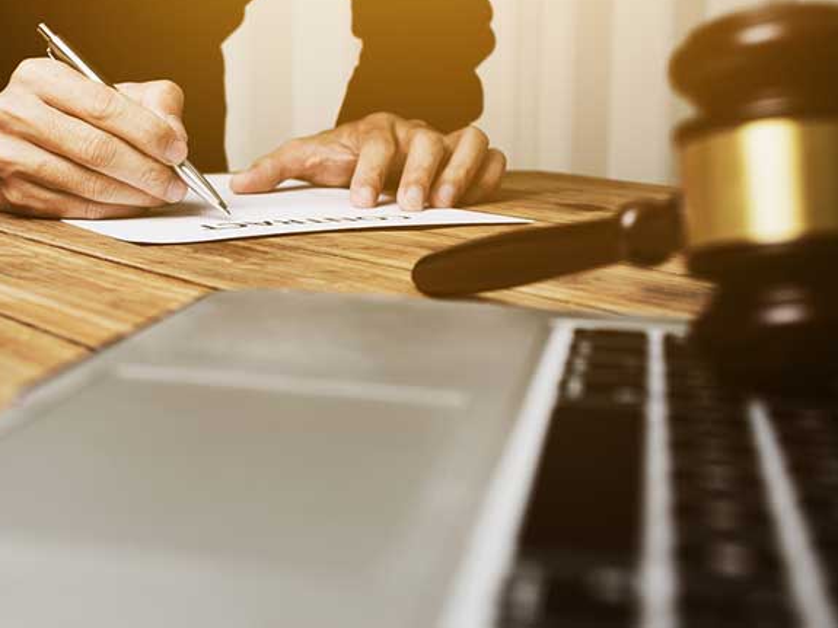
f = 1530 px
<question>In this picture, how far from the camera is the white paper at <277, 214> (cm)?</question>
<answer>That's 72.3 cm.</answer>
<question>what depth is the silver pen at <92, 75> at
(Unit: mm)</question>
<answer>Somewhere near 754 mm.</answer>
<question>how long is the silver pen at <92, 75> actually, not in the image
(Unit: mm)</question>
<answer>Roughly 130 mm at its longest.</answer>
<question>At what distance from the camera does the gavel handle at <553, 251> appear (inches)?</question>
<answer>The depth is 20.0 in.</answer>
